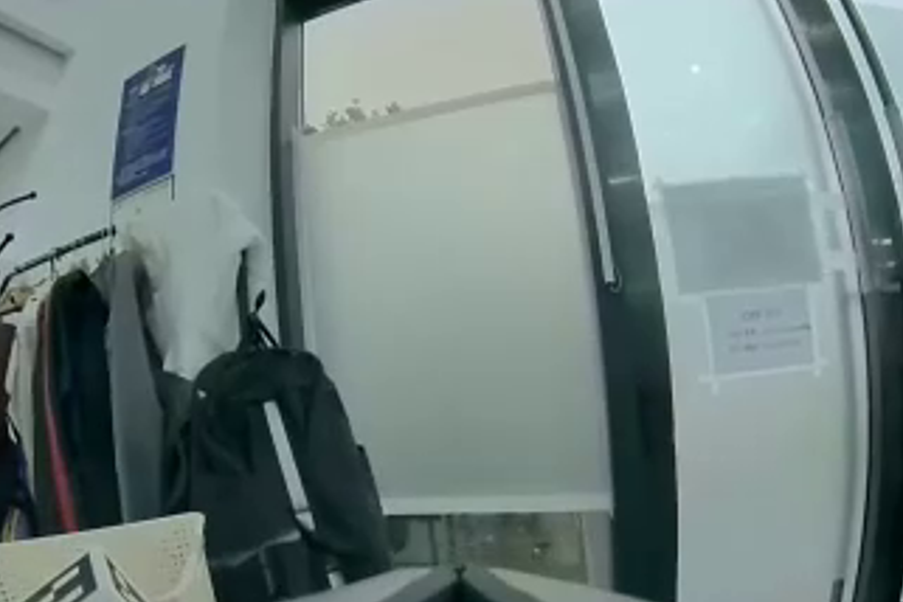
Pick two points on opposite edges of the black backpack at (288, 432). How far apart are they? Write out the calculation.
Actual span ~ 27.8 cm
Endpoints: (188, 459), (343, 418)
Span in pixels = sqrt((343 - 188)**2 + (459 - 418)**2) = 160 px
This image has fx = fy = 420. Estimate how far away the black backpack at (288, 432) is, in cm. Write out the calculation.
Depth = focal length * actual span / span in pixels = 420 * 27.8 / 160 = 73.0 cm
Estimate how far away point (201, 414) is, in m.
0.649
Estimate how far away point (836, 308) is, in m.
0.939
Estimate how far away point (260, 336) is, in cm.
83.1
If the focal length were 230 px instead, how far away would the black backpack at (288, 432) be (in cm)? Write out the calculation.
Depth = focal length * actual span / span in pixels = 230 * 27.8 / 160 = 40.0 cm
